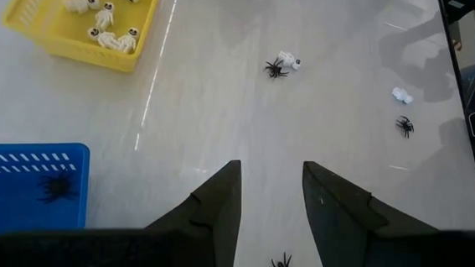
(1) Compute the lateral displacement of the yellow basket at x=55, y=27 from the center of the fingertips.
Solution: 22.0 centimeters to the left
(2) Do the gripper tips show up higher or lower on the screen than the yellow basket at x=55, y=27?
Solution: Lower
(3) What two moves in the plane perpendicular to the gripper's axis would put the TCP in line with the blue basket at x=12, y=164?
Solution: 20.6 centimeters to the left, 5.1 centimeters down
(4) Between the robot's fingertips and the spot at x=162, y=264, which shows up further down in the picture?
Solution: The spot at x=162, y=264
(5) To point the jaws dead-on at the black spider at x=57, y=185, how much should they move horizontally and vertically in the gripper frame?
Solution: 18.7 centimeters to the left, 8.1 centimeters down
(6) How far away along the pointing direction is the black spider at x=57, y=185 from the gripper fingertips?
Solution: About 11.7 centimeters
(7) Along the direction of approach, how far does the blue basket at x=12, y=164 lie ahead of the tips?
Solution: About 10.1 centimeters
